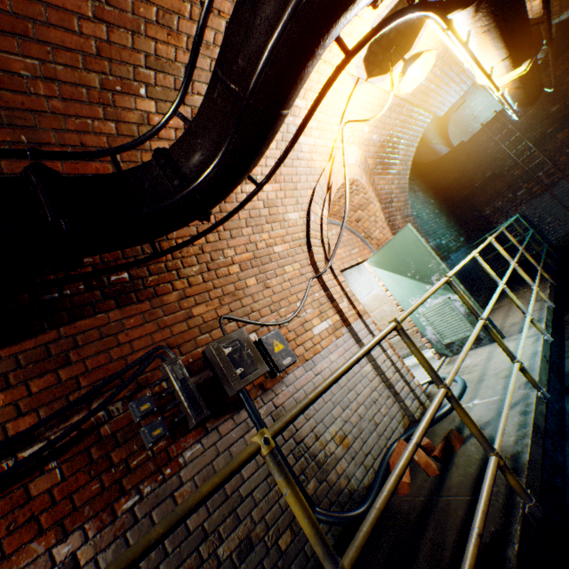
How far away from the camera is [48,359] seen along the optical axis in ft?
6.26

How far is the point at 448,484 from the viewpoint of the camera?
7.04ft

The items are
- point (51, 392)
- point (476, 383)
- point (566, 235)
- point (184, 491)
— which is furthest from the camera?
point (566, 235)

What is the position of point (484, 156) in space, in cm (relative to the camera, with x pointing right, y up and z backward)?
(635, 407, -902)

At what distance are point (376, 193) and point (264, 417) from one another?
4.36 metres

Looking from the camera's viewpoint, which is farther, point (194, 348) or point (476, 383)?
point (476, 383)

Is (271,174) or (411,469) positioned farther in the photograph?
(411,469)

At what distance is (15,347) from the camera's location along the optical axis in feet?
5.97

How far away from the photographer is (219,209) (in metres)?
2.95

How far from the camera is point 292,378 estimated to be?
2.93 meters

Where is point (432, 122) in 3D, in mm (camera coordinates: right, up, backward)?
(8390, 9196, -16125)

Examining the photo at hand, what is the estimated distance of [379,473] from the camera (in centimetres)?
265

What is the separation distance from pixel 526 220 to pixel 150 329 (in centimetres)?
1093

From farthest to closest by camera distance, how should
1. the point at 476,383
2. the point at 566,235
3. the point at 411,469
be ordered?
the point at 566,235 → the point at 476,383 → the point at 411,469

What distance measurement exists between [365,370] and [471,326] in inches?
76.7

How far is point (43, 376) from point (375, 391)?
3194mm

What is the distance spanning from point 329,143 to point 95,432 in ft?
13.5

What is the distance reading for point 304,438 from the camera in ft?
8.75

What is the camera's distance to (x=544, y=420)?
2.39m

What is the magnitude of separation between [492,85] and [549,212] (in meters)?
7.86

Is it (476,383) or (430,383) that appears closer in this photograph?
(476,383)

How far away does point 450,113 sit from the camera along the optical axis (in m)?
18.1

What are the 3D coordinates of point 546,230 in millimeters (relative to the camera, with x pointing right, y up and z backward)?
(7837, 1610, -8516)
